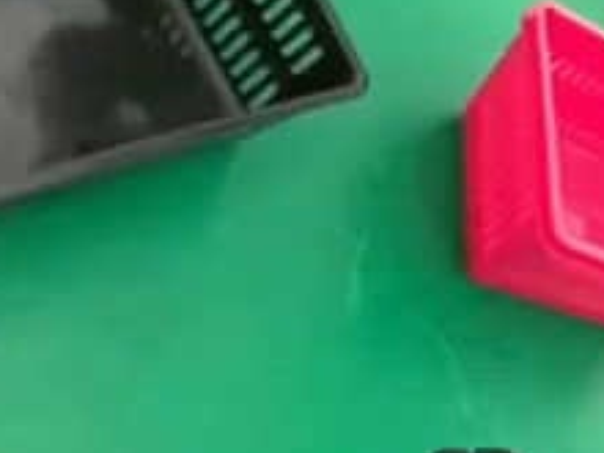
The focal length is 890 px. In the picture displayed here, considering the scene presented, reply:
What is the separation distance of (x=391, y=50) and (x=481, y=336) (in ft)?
0.44

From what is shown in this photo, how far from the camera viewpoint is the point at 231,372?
298 mm

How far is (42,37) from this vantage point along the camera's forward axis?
30.9cm

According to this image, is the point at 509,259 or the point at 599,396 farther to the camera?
the point at 599,396

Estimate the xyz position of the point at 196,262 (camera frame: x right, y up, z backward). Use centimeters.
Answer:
(-3.5, -1.3, -30.8)

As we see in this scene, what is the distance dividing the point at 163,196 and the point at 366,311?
0.286 ft

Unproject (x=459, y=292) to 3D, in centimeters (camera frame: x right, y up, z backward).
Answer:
(6.7, -2.8, -36.9)

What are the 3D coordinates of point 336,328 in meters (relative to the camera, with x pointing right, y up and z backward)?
(0.013, -0.038, -0.329)

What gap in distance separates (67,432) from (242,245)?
93mm

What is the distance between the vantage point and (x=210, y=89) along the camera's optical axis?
1.108 feet

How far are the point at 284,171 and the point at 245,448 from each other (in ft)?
0.36

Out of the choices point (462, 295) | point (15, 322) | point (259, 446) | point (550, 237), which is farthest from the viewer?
point (462, 295)

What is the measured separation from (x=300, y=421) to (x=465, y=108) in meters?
0.18

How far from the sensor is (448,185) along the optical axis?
1.284 feet

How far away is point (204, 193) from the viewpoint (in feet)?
1.05

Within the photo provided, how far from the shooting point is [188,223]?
1.026 feet

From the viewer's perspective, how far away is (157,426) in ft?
0.91

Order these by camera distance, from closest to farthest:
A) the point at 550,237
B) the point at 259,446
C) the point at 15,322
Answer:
the point at 15,322 → the point at 259,446 → the point at 550,237

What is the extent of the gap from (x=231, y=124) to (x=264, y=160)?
0.218 ft

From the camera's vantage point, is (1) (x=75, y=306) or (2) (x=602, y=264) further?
(2) (x=602, y=264)

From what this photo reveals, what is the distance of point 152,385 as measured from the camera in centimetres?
28.1

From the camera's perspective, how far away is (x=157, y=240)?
0.996ft

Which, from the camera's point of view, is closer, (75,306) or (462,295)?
(75,306)
